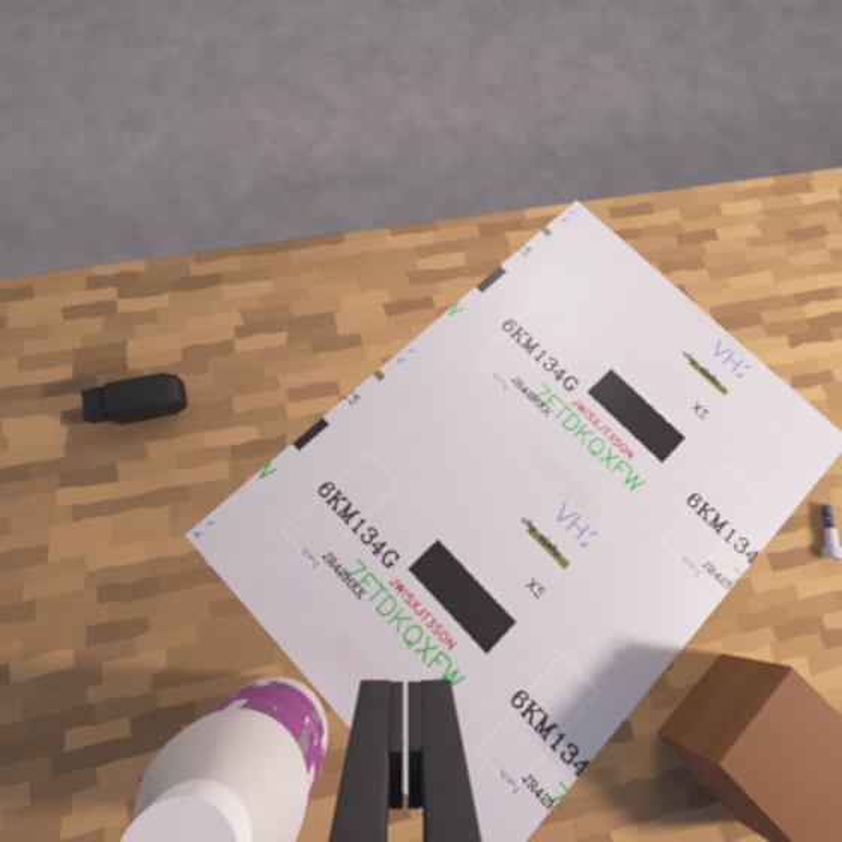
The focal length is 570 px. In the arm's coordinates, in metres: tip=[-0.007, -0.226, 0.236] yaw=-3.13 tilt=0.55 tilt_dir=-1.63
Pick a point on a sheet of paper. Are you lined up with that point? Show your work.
Sheet of paper: pixel (525, 510)
Where the gripper would land: (389, 637)
Gap right in the picture ≈ 0.070 m
Gap up in the picture ≈ 0.062 m
Picture right, in the arm's axes = (cos(yaw), sin(yaw)) = (cos(-3.13), sin(-3.13)) = (-1.000, -0.012)
Picture up, in the arm's axes = (-sin(yaw), cos(yaw)) = (0.012, -1.000)
Move = gap right · picture right + gap up · picture up = 0.070 · (-1.000, -0.012) + 0.062 · (0.012, -1.000) = (-0.069, -0.063) m
New position = tip + move = (-0.007, -0.226) + (-0.069, -0.063) = (-0.076, -0.289) m
Length of the move = √((-0.069)² + (-0.063)²) = 0.093 m
Lined up (within 0.02 m)? 0.093 ≥ 0.02, so no
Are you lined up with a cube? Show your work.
Cube: pixel (764, 748)
Where the gripper would land: (389, 637)
Gap right in the picture ≈ 0.147 m
Gap up in the picture ≈ -0.038 m
Picture right, in the arm's axes = (cos(yaw), sin(yaw)) = (cos(-3.13), sin(-3.13)) = (-1.000, -0.012)
Picture up, in the arm's axes = (-sin(yaw), cos(yaw)) = (0.012, -1.000)
Move = gap right · picture right + gap up · picture up = 0.147 · (-1.000, -0.012) + (-0.038) · (0.012, -1.000) = (-0.147, 0.036) m
New position = tip + move = (-0.007, -0.226) + (-0.147, 0.036) = (-0.154, -0.190) m
Length of the move = √((-0.147)² + 0.036²) = 0.151 m
Lined up (within 0.02 m)? 0.151 ≥ 0.02, so no
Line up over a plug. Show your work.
Plug: pixel (134, 399)
Where the gripper would land: (389, 637)
Gap right in the picture ≈ -0.128 m
Gap up in the picture ≈ 0.112 m
Picture right, in the arm's axes = (cos(yaw), sin(yaw)) = (cos(-3.13), sin(-3.13)) = (-1.000, -0.012)
Picture up, in the arm's axes = (-sin(yaw), cos(yaw)) = (0.012, -1.000)
Move = gap right · picture right + gap up · picture up = -0.128 · (-1.000, -0.012) + 0.112 · (0.012, -1.000) = (0.129, -0.110) m
New position = tip + move = (-0.007, -0.226) + (0.129, -0.110) = (0.122, -0.336) m
Length of the move = √(0.129² + (-0.110)²) = 0.170 m
Already lined up (within 0.02 m)? 0.170 ≥ 0.02, so no
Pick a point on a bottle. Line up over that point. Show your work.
Bottle: pixel (236, 770)
Where the gripper would land: (389, 637)
Gap right in the picture ≈ -0.045 m
Gap up in the picture ≈ -0.026 m
Picture right, in the arm's axes = (cos(yaw), sin(yaw)) = (cos(-3.13), sin(-3.13)) = (-1.000, -0.012)
Picture up, in the arm's axes = (-sin(yaw), cos(yaw)) = (0.012, -1.000)
Move = gap right · picture right + gap up · picture up = -0.045 · (-1.000, -0.012) + (-0.026) · (0.012, -1.000) = (0.045, 0.027) m
New position = tip + move = (-0.007, -0.226) + (0.045, 0.027) = (0.038, -0.199) m
Length of the move = √(0.045² + 0.027²) = 0.052 m
Already lined up (within 0.02 m)? 0.052 ≥ 0.02, so no
